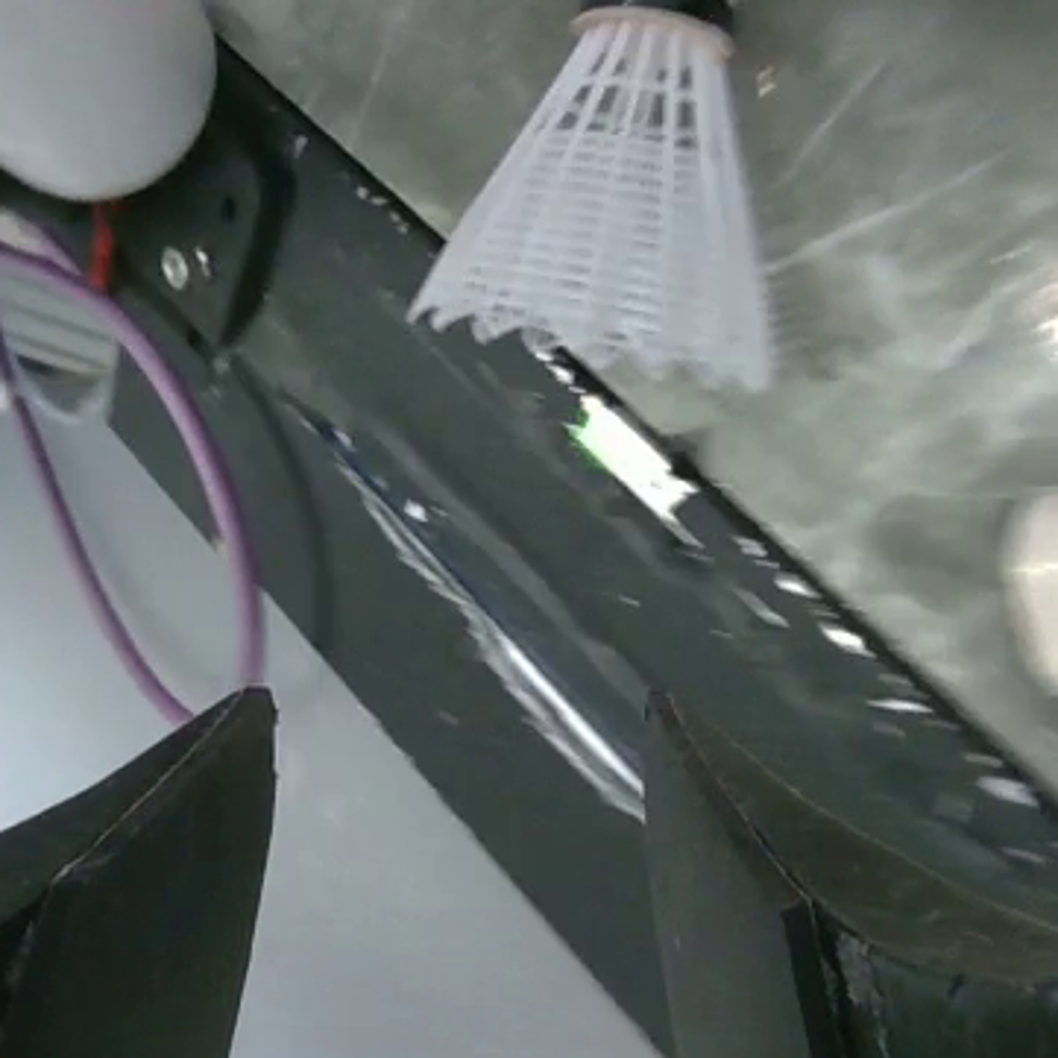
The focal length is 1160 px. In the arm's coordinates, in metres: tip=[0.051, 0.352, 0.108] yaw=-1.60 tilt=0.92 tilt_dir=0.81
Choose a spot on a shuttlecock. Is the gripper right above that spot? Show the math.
Shuttlecock: pixel (613, 153)
Going straight down, the gripper lands at: (830, 562)
Gap right in the picture ≈ -0.028 m
Gap up in the picture ≈ 0.071 m
Picture right, in the arm's axes = (cos(yaw), sin(yaw)) = (cos(-1.60), sin(-1.60)) = (-0.029, -1.000)
Picture up, in the arm's axes = (-sin(yaw), cos(yaw)) = (1.000, -0.029)
Move = gap right × picture right + gap up × picture up = -0.028 × (-0.029, -1.000) + 0.071 × (1.000, -0.029) = (0.072, 0.026) m
Target = tip + move = (0.051, 0.352) + (0.072, 0.026) = (0.123, 0.378) m
Distance to move = √(0.072² + 0.026²) = 0.077 m
Lined up (within 0.02 m)? 0.077 ≥ 0.02, so no
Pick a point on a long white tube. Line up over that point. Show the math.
Long white tube: pixel (16, 7)
Going straight down, the gripper lands at: (830, 562)
Gap right in the picture ≈ -0.135 m
Gap up in the picture ≈ 0.100 m
Picture right, in the arm's axes = (cos(yaw), sin(yaw)) = (cos(-1.60), sin(-1.60)) = (-0.029, -1.000)
Picture up, in the arm's axes = (-sin(yaw), cos(yaw)) = (1.000, -0.029)
Move = gap right × picture right + gap up × picture up = -0.135 × (-0.029, -1.000) + 0.100 × (1.000, -0.029) = (0.104, 0.132) m
Target = tip + move = (0.051, 0.352) + (0.104, 0.132) = (0.155, 0.484) m
Distance to move = √(0.104² + 0.132²) = 0.168 m
Lined up before the move (within 0.02 m)? 0.168 ≥ 0.02, so no
